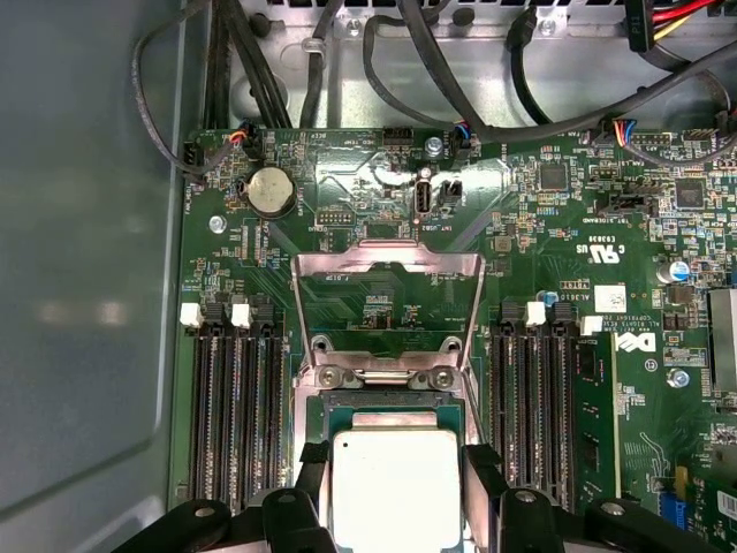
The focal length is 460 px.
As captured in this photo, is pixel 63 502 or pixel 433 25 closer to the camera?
pixel 63 502

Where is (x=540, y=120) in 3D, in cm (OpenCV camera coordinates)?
(7.8, -7.3, 20.4)

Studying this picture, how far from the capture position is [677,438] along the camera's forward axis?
0.184m

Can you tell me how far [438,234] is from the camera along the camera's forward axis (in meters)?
0.196

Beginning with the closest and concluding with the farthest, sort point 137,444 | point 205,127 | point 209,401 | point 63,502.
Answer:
point 63,502, point 137,444, point 209,401, point 205,127

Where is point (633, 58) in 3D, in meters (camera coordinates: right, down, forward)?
(0.127, -0.108, 0.216)

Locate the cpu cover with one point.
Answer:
[387,252]

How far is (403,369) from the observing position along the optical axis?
170 mm

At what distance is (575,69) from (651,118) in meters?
0.042

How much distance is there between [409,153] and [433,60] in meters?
0.055

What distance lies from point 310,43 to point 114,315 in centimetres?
15.4

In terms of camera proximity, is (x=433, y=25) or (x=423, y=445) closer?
(x=423, y=445)

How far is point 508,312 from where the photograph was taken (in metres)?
0.188

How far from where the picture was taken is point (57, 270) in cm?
12.7

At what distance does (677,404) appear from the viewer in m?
0.185

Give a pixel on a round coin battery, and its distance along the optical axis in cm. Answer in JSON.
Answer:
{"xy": [273, 191], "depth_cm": 19.5}

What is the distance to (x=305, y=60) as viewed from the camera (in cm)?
22.5

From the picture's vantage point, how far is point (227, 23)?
0.214 m

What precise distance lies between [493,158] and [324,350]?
111mm
